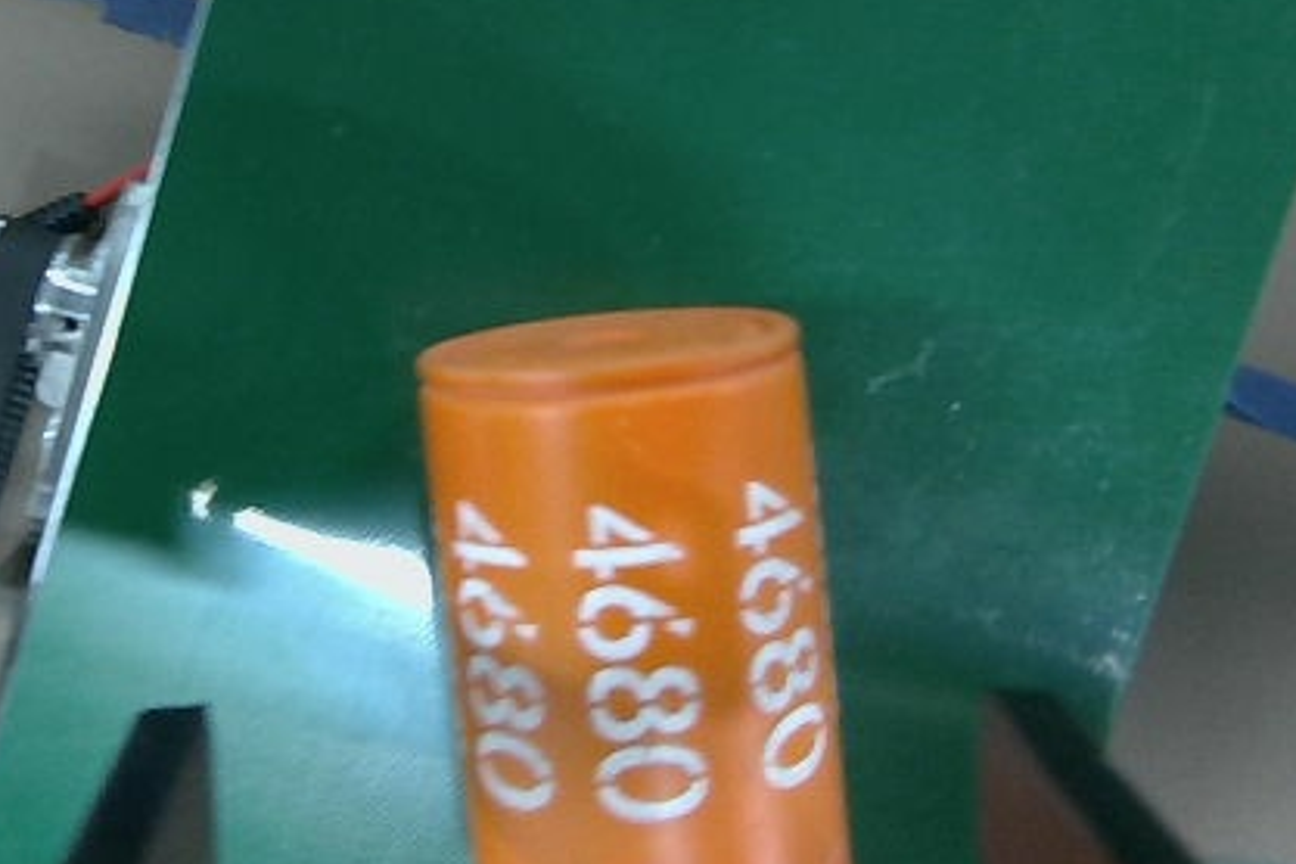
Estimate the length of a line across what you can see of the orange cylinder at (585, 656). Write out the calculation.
True span ≈ 4.3 cm
Edges: (452, 670), (829, 632)
Span in the image = √((829 − 452)² + (670 − 632)²) = 379 px
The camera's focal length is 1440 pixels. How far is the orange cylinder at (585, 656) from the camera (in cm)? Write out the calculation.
Depth = focal length × true span ÷ span in the image = 1440 × 4.3 ÷ 379 = 16.3 cm
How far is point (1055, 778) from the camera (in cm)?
12.9
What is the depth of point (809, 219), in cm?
19.1
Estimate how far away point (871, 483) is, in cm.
19.3
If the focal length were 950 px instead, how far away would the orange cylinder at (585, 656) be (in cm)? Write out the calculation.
Depth = focal length × true span ÷ span in the image = 950 × 4.3 ÷ 379 = 10.8 cm
